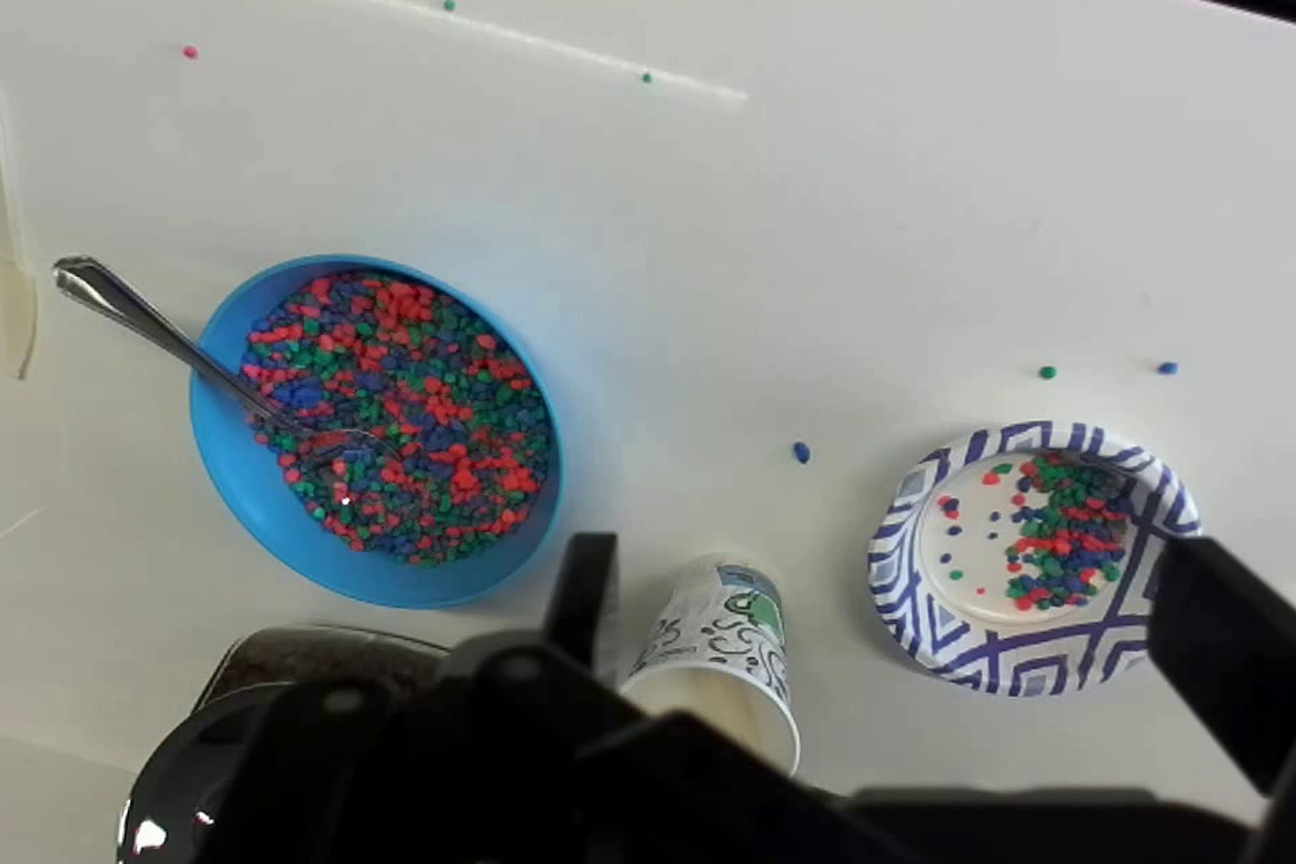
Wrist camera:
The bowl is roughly 17.8 centimeters across.
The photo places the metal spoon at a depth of 42.2 centimeters.
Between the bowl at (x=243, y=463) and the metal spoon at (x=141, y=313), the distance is 8.9 centimeters.
